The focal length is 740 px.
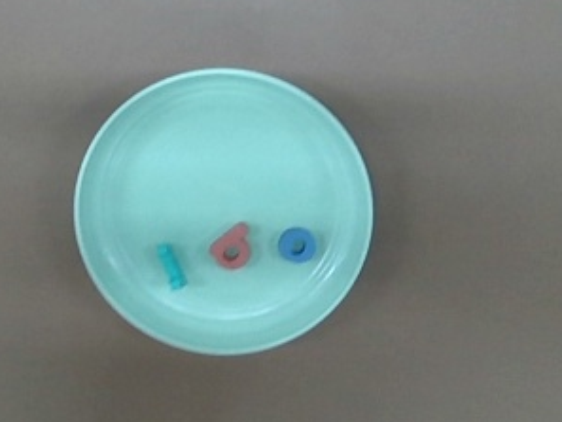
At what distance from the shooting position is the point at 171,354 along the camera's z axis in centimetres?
54.3

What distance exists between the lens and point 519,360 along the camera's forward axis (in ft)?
1.817

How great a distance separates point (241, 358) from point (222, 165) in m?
0.147

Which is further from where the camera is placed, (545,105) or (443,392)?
(443,392)

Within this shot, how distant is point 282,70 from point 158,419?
277mm

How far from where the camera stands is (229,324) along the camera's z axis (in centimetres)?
52.5

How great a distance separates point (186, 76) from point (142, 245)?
0.127 m

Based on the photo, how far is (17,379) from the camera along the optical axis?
0.544m

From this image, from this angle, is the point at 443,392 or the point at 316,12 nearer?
the point at 316,12

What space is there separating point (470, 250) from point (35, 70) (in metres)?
0.325

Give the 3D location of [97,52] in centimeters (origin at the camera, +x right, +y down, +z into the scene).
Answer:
(-12.3, -10.6, 47.7)

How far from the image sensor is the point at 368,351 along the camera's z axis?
1.797 feet

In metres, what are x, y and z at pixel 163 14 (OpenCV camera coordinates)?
(-0.077, -0.130, 0.472)

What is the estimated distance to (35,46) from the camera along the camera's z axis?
47.4 cm

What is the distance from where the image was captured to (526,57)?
49.1 centimetres

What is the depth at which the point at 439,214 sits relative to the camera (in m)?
0.520

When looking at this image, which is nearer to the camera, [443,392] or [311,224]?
[311,224]

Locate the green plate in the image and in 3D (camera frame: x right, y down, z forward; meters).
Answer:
(165,133), at (-0.078, -0.053, 0.490)
